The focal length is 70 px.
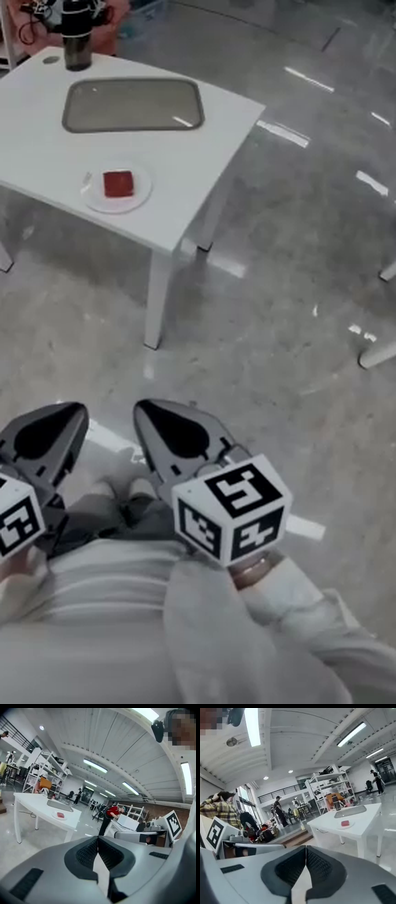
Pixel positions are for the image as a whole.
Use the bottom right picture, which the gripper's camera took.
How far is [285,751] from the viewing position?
2149 mm

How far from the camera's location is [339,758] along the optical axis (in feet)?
10.970

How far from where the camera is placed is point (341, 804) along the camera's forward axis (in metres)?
1.960

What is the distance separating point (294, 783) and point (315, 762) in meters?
2.977

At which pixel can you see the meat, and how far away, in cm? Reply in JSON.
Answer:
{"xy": [345, 824], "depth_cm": 45.3}

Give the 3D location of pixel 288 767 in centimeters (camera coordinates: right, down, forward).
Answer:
(-44.6, -168.2, 287.5)

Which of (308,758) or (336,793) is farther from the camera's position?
(308,758)

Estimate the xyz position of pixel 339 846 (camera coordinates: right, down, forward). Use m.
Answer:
(0.825, 0.831, 1.139)

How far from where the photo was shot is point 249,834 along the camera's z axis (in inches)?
94.34

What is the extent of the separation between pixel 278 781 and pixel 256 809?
3.144 metres

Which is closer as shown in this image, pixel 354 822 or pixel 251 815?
pixel 354 822

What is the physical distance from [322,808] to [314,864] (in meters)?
2.993

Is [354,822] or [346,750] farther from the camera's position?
[346,750]

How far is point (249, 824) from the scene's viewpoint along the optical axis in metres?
2.717

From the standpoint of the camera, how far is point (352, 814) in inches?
23.13

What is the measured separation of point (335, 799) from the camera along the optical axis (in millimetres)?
972

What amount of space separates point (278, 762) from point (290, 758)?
1.578 ft

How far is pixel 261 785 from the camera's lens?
19.133 feet
